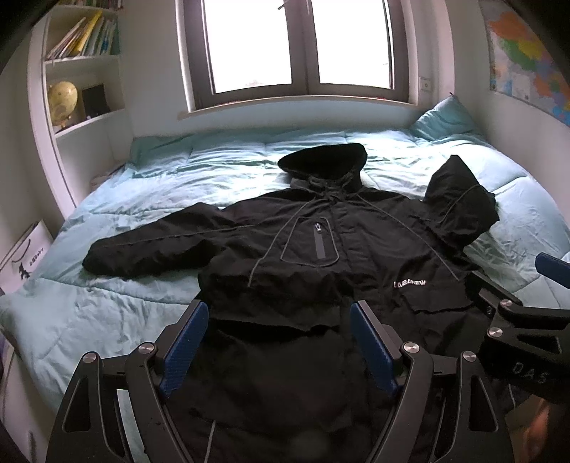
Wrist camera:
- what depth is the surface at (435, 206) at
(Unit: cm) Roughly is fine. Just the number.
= 47
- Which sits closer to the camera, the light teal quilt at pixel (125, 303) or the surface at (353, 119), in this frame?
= light teal quilt at pixel (125, 303)
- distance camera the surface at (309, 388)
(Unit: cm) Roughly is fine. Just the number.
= 21
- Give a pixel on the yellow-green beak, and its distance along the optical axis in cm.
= no yellow-green beak visible
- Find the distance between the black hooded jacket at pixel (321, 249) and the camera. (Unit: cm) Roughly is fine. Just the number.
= 41
